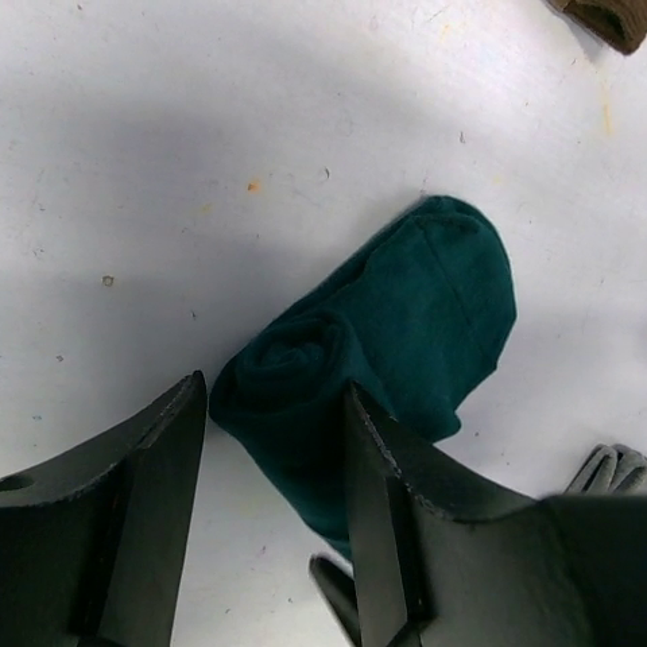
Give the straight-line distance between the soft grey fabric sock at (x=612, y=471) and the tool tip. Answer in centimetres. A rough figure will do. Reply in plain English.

Measured from the fingertips, the soft grey fabric sock at (x=612, y=471) is 25 centimetres away.

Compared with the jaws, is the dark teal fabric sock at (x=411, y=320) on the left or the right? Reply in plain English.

Horizontally, the dark teal fabric sock at (x=411, y=320) is offset from the gripper to the right.

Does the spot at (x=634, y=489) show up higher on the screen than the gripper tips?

No.

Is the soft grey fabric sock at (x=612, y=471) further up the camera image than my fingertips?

No.

